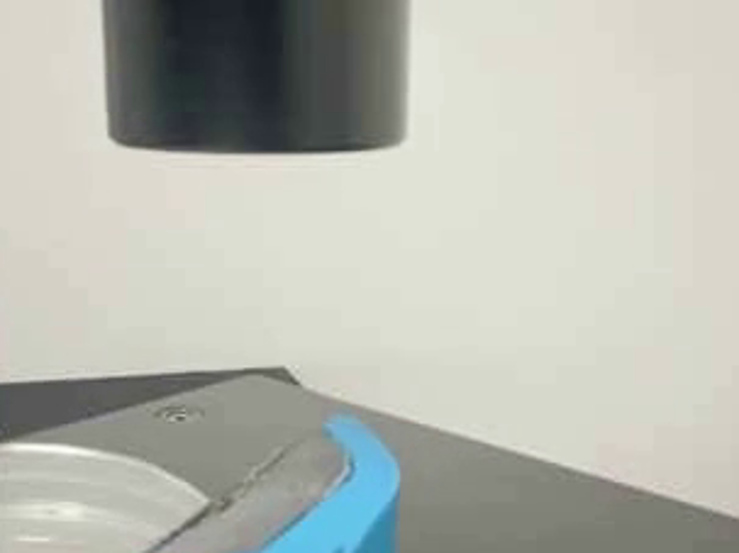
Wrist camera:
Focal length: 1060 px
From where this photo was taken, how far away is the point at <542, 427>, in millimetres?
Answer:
600 millimetres
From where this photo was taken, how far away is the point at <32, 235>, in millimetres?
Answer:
669 millimetres
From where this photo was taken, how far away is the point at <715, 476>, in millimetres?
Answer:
555 millimetres
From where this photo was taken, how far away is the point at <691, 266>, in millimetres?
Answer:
546 millimetres
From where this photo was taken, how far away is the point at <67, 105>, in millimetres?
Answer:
646 millimetres
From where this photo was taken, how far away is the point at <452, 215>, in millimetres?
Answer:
603 millimetres
